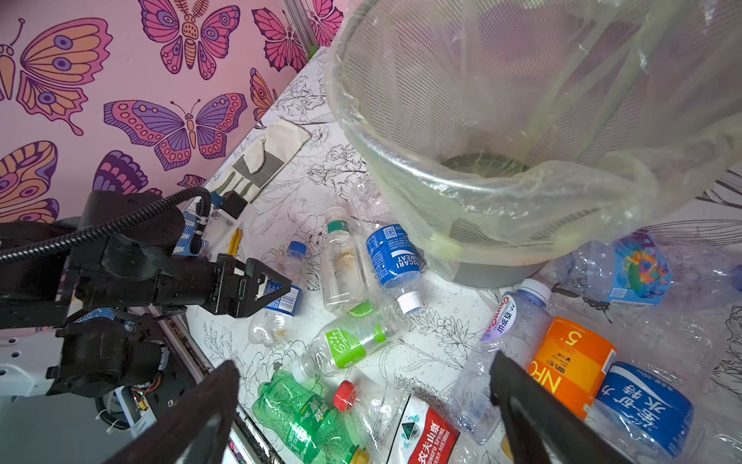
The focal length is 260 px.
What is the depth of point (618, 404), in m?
0.251
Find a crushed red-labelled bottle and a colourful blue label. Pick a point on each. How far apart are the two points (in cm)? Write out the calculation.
Crushed red-labelled bottle: pixel (405, 434), depth ≈ 30.6 cm
Colourful blue label: pixel (635, 393), depth ≈ 24.7 cm
Difference across the image ≈ 22.2 cm
Depth difference = 30.6 - 24.7 = 5.9 cm
Total distance = sqrt(difference across the image^2 + depth difference^2) = sqrt(22.2^2 + 5.9^2) = 23.0 cm
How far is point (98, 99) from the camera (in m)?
0.496
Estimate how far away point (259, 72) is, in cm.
71.8
